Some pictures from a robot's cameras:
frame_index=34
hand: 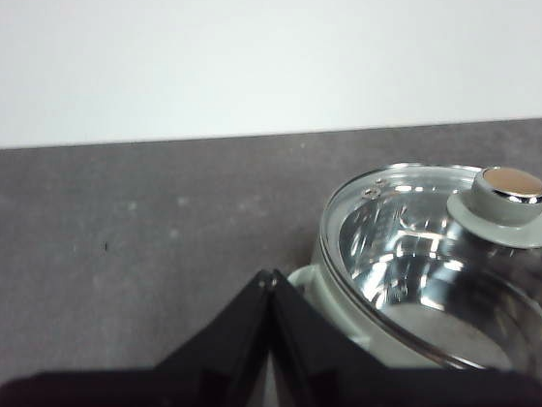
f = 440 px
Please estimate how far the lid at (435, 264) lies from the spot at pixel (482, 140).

49.6 cm

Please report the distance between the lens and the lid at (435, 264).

41.5 cm

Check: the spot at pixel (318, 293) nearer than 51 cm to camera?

yes

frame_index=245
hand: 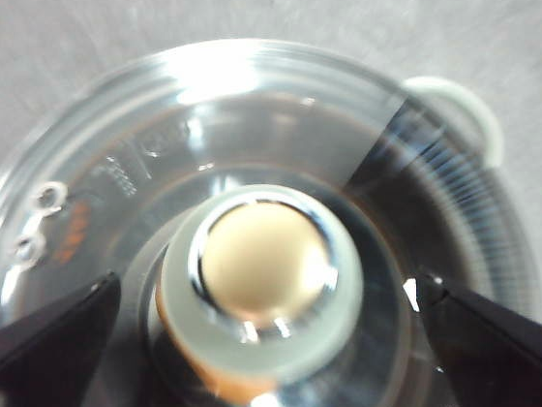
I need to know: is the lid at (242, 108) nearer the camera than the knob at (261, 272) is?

no

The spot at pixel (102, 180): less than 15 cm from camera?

no

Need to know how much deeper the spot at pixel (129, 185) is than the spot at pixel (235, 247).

8.9 cm

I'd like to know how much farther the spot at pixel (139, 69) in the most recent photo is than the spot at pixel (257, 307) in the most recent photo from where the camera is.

8.3 cm

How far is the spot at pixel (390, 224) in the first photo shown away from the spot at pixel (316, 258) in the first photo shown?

10.4 cm

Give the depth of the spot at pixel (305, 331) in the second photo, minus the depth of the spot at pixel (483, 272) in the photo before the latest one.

-26.4 cm

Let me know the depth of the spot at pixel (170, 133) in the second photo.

22.2 cm

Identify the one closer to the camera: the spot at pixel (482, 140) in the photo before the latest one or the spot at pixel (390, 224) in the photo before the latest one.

the spot at pixel (390, 224) in the photo before the latest one

